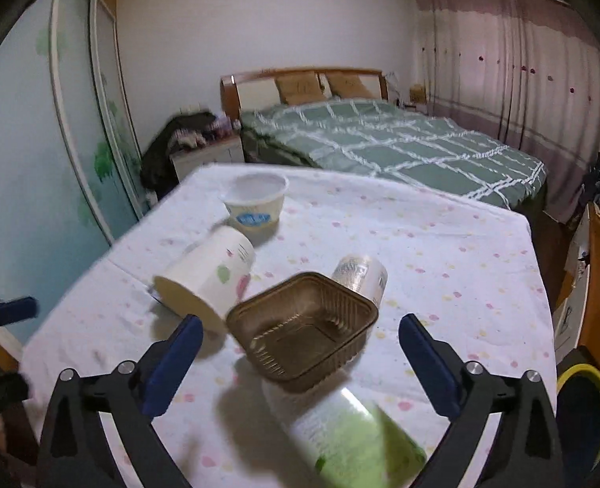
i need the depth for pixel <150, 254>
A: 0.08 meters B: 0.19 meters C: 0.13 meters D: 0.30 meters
D
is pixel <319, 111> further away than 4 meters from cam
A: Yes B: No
B
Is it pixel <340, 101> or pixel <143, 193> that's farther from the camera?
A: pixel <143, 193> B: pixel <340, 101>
B
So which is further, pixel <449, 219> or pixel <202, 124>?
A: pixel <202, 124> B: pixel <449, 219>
A
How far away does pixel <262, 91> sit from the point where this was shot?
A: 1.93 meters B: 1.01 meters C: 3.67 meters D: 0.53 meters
A
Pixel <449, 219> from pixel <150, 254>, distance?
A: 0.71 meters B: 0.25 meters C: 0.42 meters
C
